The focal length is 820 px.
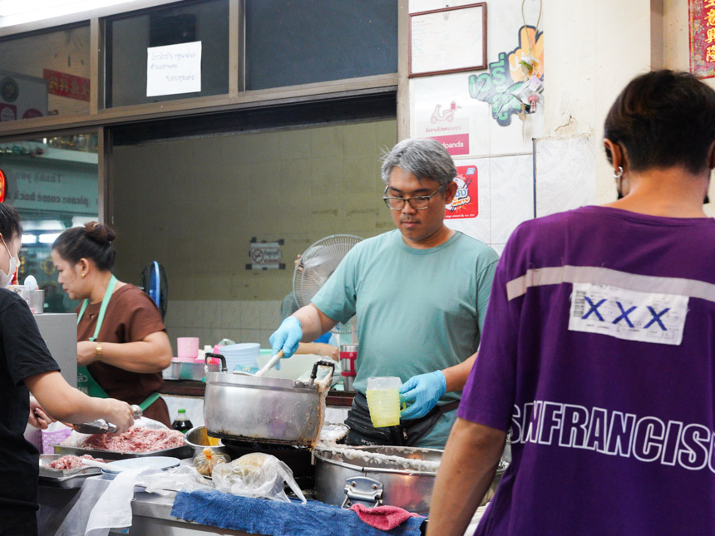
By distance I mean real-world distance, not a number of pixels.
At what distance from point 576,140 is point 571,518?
8.70ft

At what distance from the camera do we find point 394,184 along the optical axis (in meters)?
2.63

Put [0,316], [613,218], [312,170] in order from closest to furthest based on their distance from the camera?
[613,218] < [0,316] < [312,170]

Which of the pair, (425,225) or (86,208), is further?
(86,208)

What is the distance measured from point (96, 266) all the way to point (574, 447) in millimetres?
2768

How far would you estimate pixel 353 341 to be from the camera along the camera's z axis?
448 cm

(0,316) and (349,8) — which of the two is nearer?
(0,316)

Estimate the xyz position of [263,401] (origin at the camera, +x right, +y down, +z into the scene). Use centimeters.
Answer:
(-25, 36, 216)

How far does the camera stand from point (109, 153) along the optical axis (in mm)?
5089

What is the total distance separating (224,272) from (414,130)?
13.8 feet

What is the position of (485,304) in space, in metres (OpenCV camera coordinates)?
(0.41, 0.12, 2.63)

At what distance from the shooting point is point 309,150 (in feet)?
25.6

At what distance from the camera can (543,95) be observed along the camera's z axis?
12.6 feet

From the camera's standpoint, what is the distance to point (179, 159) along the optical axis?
833 centimetres

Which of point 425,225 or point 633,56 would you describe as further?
point 633,56

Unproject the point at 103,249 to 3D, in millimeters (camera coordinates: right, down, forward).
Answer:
(-1139, -83, 3590)

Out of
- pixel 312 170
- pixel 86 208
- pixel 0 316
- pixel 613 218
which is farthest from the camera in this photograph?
pixel 312 170

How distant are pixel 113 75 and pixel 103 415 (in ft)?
11.0

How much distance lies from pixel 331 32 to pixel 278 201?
357 cm

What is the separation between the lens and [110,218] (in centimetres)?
514

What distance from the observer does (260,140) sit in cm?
799

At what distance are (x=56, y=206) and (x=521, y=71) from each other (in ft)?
10.7

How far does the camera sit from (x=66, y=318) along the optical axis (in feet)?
9.25
